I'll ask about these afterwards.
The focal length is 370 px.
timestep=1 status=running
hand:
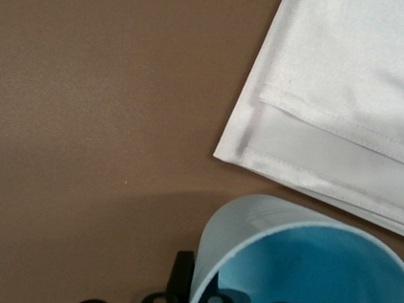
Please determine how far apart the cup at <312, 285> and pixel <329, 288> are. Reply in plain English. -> My estimate is 1.1 cm.
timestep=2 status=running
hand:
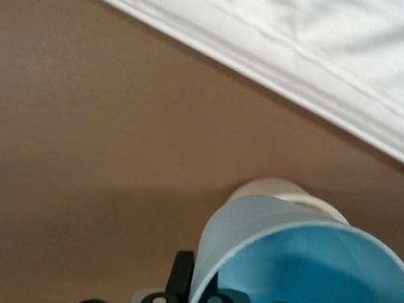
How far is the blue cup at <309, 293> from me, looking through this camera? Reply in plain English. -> Approximately 19.0 cm.
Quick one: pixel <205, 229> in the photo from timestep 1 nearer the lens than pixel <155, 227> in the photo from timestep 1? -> Yes.
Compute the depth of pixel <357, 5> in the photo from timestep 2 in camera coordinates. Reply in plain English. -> Approximately 30.1 cm.
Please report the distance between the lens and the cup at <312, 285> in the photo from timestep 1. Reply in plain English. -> Maybe 18.7 cm.
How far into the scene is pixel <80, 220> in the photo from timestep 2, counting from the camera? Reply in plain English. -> The camera is 32.9 cm from pixel <80, 220> in the photo from timestep 2.
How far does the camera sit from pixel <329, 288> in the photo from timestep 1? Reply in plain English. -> Somewhere near 17.7 cm.
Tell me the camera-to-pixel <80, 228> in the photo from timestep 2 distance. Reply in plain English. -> Around 33.0 cm.
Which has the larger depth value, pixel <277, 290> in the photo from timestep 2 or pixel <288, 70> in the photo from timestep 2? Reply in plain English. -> Pixel <288, 70> in the photo from timestep 2 is farther.
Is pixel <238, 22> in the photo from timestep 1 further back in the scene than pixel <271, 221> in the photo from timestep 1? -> Yes.
